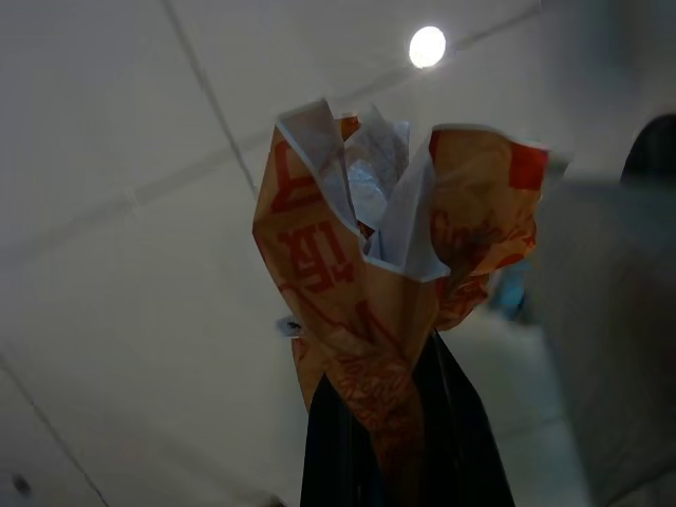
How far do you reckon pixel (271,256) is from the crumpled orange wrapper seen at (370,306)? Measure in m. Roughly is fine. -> 0.02 m
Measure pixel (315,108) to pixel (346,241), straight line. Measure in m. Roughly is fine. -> 0.03 m
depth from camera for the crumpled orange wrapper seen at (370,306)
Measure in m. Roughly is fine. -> 0.07 m
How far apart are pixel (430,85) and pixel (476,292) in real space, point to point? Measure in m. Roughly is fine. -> 0.52 m
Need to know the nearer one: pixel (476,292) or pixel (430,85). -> pixel (476,292)
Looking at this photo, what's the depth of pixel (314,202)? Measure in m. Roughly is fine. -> 0.07 m
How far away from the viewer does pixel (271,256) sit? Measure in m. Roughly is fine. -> 0.07 m
